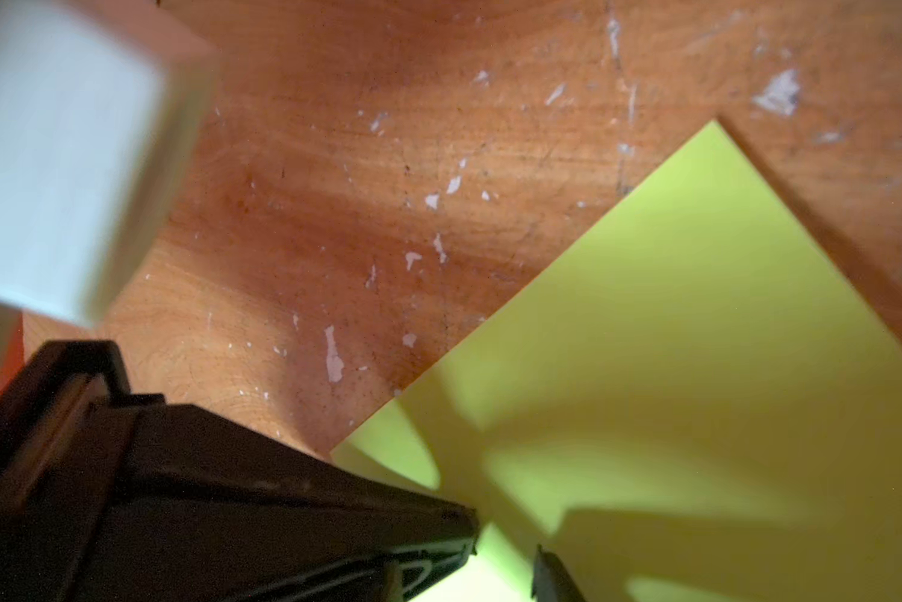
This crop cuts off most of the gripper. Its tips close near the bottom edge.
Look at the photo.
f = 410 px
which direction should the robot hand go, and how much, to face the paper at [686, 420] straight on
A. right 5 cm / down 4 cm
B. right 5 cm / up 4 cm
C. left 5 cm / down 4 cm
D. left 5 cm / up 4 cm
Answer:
B.
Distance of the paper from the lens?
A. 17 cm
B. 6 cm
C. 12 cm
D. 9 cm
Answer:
D.
